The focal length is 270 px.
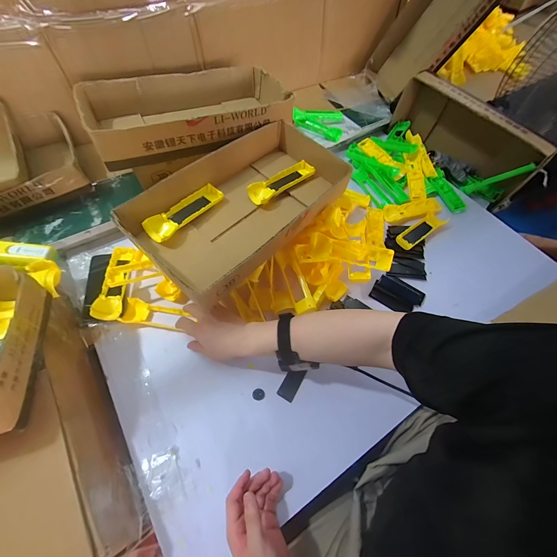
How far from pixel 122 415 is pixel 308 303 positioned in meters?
0.378

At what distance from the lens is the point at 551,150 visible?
2.004ft

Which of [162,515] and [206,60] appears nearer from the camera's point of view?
[162,515]

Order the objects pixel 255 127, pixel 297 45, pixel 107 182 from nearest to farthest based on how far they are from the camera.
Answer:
pixel 255 127 → pixel 107 182 → pixel 297 45

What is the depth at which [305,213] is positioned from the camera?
476 millimetres

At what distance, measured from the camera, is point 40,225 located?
574 millimetres

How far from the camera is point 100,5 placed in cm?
55.2

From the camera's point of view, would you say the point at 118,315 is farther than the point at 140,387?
Yes

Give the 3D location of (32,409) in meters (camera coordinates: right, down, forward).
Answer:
(-0.332, 0.177, 0.362)

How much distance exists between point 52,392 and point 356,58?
1207 millimetres

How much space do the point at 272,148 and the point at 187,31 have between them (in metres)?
0.367

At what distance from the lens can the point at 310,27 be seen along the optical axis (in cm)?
79.3

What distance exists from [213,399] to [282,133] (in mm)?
579

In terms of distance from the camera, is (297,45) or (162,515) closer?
(162,515)

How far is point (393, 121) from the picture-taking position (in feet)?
2.912

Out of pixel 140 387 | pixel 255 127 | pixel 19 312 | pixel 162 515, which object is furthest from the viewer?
pixel 255 127

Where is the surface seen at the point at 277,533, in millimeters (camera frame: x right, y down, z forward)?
(-2, 364, 382)

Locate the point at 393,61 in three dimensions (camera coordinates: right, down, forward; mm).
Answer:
(388, -731, 902)

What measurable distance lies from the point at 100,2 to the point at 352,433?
0.960 metres

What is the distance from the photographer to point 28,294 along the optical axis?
380 mm

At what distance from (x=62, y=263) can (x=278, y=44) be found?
83.9 cm

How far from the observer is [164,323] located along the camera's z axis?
1.731 feet

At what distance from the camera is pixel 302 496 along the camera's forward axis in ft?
1.353
